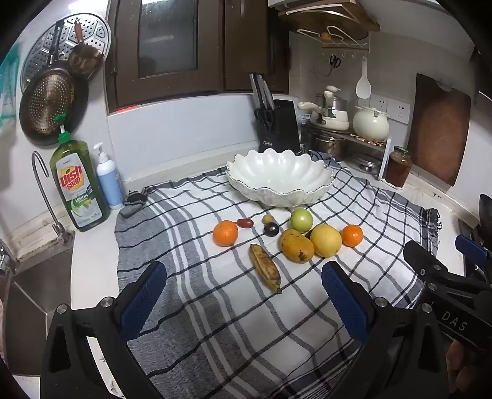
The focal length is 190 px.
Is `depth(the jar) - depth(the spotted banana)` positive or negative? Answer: positive
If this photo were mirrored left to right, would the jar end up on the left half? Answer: yes
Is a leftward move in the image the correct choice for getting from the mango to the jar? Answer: no
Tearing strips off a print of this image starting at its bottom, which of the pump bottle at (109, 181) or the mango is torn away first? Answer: the mango
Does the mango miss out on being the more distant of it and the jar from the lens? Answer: yes
